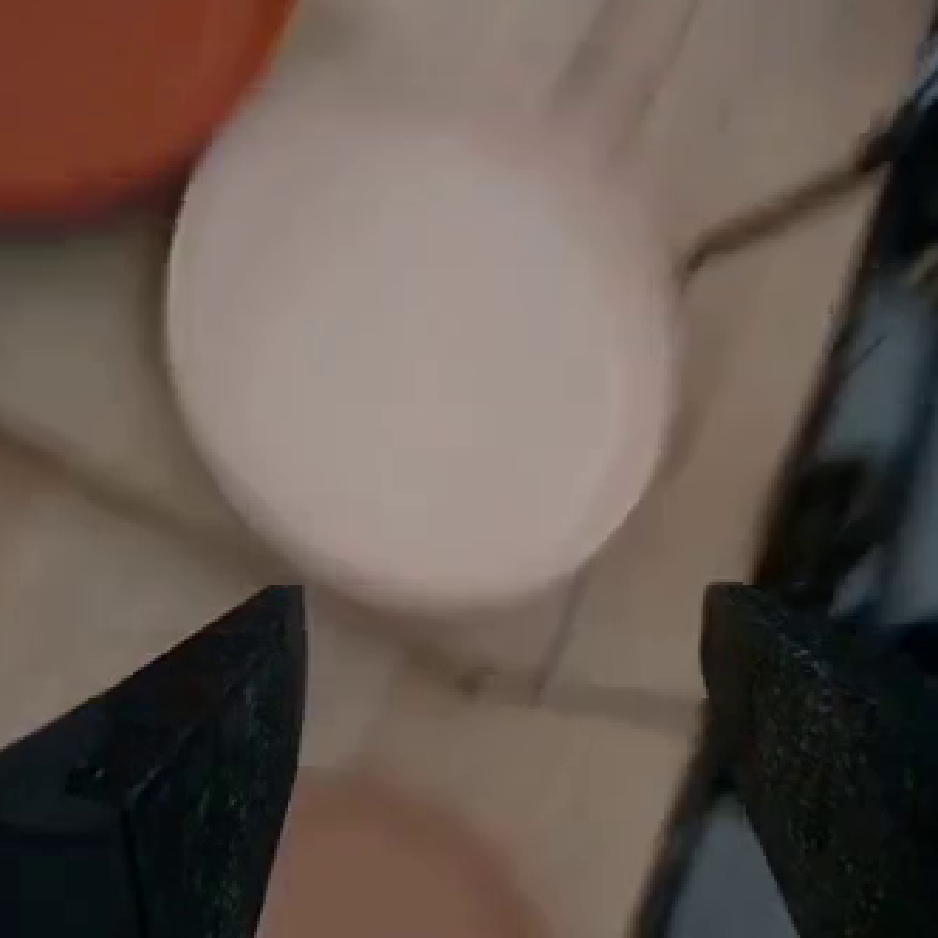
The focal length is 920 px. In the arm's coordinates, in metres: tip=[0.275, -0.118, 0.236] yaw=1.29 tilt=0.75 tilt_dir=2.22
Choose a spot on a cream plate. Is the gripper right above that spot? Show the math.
Cream plate: at (425, 348)
Going straight down, the gripper lands at: (121, 667)
Offset right in the picture ≈ 0.093 m
Offset up in the picture ≈ 0.116 m
Picture right, in the arm's axes = (cos(yaw), sin(yaw)) = (cos(1.29), sin(1.29)) = (0.277, 0.961)
Picture up, in the arm's axes = (-sin(yaw), cos(yaw)) = (-0.961, 0.277)
Move = offset right × picture right + offset up × picture up = 0.093 × (0.277, 0.961) + 0.116 × (-0.961, 0.277) = (-0.086, 0.122) m
Goal = tip + move = (0.275, -0.118) + (-0.086, 0.122) = (0.189, 0.004) m
Distance to move = √((-0.086)² + 0.122²) = 0.149 m
Lined up (within 0.02 m)? 0.149 ≥ 0.02, so no
